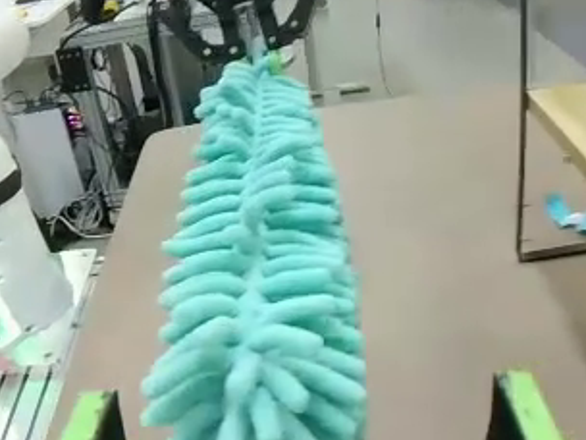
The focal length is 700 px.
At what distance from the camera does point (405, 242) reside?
25.51 inches

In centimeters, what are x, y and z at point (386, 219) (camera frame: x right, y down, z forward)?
(9.3, -0.1, 68.7)

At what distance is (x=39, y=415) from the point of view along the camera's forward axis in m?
0.705

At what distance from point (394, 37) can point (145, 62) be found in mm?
1950

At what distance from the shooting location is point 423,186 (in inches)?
28.75

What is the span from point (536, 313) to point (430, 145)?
31.8 centimetres

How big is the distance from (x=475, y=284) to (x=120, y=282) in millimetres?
330

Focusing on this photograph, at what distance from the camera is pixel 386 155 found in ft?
2.639

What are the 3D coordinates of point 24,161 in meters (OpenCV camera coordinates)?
(-0.958, -0.206, 2.350)

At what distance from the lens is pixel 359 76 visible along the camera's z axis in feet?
11.377

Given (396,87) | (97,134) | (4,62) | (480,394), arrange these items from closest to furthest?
1. (480,394)
2. (4,62)
3. (97,134)
4. (396,87)

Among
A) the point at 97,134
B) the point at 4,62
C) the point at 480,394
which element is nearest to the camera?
the point at 480,394

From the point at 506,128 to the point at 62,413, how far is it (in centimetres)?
60.5

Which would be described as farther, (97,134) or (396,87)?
(396,87)

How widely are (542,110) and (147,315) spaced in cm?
37.4

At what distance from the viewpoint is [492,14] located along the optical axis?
4.222 m

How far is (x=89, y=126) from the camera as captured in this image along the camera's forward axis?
2345mm

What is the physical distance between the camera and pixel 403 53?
145.53 inches

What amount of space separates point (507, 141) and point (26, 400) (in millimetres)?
631

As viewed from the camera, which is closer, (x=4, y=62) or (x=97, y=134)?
(x=4, y=62)

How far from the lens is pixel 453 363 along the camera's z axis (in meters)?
0.505

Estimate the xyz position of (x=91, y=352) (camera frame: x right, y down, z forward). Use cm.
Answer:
(-17.1, 11.3, 57.0)

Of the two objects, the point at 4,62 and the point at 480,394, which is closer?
the point at 480,394
